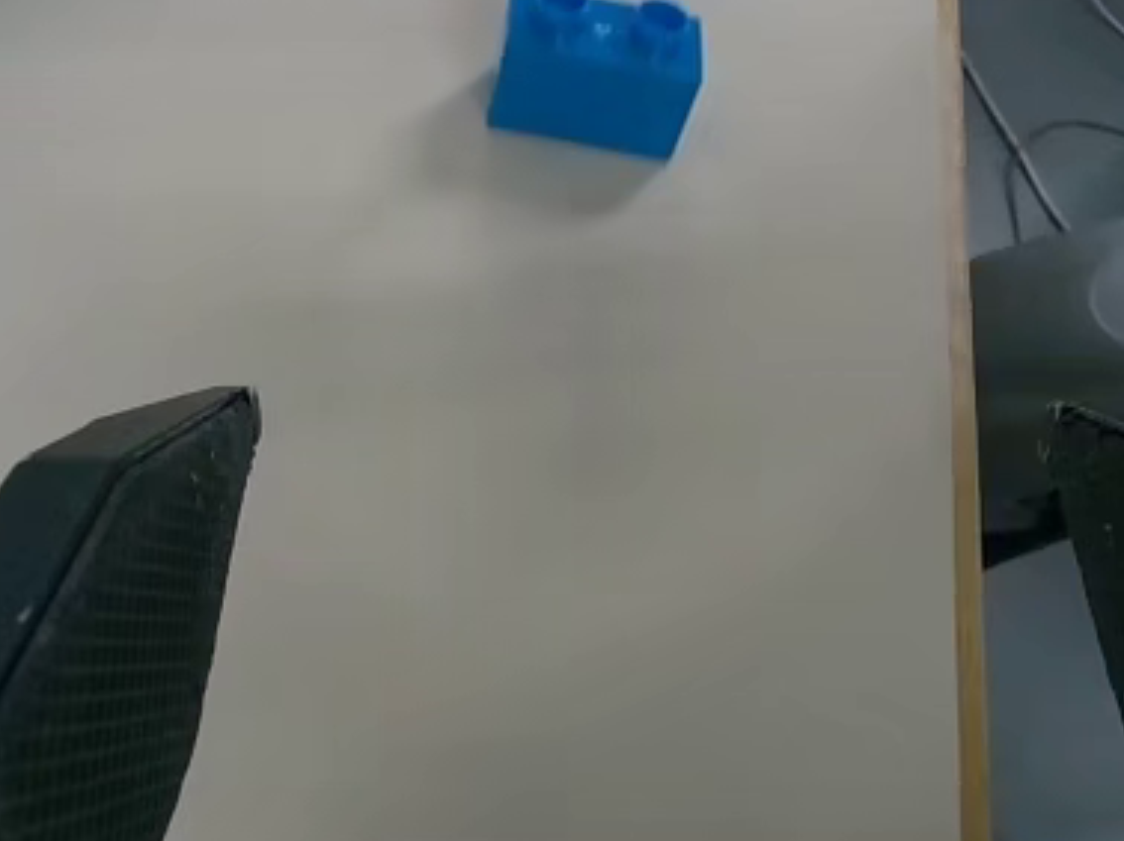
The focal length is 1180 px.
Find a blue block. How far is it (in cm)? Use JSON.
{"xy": [602, 72], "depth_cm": 18.4}
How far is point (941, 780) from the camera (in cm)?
14.6
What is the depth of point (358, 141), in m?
0.188
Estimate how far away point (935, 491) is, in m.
0.171
